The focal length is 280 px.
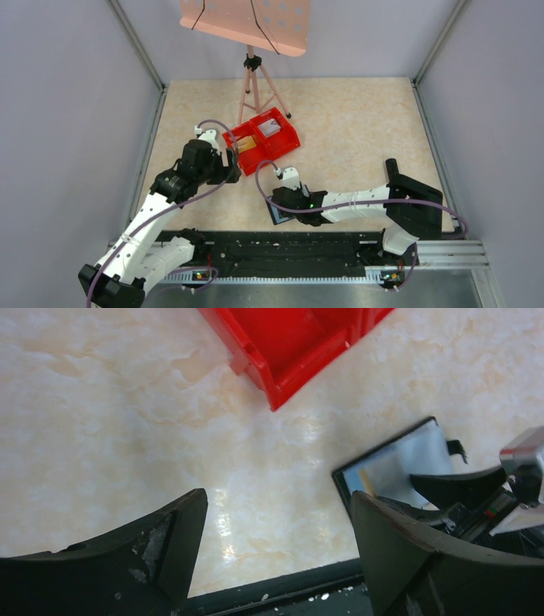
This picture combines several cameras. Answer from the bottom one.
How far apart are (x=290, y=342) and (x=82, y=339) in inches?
7.77

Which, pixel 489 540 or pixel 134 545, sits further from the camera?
pixel 489 540

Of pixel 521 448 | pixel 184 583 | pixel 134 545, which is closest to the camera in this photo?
pixel 134 545

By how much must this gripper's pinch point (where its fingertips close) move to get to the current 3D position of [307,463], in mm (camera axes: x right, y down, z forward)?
(36, -17, 170)

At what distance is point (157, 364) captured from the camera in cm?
26.7

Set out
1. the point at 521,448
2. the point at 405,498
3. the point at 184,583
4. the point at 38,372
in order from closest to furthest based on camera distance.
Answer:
the point at 184,583
the point at 521,448
the point at 38,372
the point at 405,498

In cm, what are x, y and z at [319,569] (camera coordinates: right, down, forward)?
(5.2, 13.2, 34.0)

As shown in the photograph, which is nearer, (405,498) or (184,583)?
(184,583)

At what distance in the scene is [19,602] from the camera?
0.152ft

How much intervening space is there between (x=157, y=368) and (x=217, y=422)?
77 mm

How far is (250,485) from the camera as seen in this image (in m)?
0.304

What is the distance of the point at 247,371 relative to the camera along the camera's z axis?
0.902ft

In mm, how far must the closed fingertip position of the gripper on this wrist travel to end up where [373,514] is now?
54

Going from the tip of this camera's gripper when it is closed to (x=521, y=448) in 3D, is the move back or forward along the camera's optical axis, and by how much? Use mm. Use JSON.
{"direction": "forward", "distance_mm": 27}

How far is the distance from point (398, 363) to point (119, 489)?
34.1 cm

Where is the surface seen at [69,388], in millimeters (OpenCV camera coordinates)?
(-190, -67, 251)

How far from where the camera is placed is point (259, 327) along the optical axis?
28.5cm

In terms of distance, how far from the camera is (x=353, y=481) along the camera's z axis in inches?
12.83

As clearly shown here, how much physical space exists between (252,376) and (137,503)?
0.171 meters

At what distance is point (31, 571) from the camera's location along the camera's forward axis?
0.149 feet

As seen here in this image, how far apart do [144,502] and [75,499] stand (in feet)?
0.203

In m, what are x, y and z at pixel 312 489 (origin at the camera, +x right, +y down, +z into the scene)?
(0.042, 0.032, 0.324)

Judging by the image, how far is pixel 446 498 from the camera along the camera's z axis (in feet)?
0.979

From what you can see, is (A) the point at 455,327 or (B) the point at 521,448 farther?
(A) the point at 455,327

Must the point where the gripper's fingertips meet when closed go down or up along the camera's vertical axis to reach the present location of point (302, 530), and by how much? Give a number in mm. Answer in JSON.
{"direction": "down", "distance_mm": 62}

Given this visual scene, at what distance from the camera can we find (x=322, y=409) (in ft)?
1.036

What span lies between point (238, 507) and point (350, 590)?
7.32 inches
